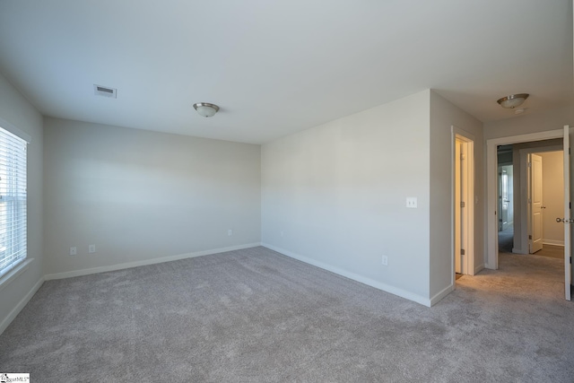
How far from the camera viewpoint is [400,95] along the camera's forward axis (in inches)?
116

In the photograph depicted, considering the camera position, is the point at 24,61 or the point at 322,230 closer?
the point at 24,61

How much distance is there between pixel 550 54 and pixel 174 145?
5155mm

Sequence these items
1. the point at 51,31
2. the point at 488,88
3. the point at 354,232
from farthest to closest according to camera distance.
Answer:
the point at 354,232 → the point at 488,88 → the point at 51,31

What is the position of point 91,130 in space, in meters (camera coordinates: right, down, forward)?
(-3.19, -0.99, 3.99)

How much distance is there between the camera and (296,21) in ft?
5.46

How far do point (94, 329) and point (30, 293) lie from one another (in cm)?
146

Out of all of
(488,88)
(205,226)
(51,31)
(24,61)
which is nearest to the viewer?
(51,31)

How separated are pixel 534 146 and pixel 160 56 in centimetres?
667

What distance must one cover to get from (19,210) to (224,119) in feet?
8.94

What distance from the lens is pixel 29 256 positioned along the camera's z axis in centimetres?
305

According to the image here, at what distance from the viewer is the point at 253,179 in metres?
5.81

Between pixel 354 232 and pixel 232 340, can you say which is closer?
pixel 232 340

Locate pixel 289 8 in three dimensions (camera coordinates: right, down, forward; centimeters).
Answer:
(1, -115, 154)

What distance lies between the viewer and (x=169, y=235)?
4699 millimetres

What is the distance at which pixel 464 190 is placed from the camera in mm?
3781

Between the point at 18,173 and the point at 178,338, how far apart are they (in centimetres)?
267

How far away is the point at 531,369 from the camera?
178 cm

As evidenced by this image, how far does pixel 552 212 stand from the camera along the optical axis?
231 inches

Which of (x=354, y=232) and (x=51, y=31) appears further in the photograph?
(x=354, y=232)

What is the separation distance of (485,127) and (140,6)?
496 cm

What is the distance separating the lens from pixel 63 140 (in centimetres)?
379

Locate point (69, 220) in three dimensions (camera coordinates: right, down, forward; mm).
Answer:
(-3381, 446, 3811)
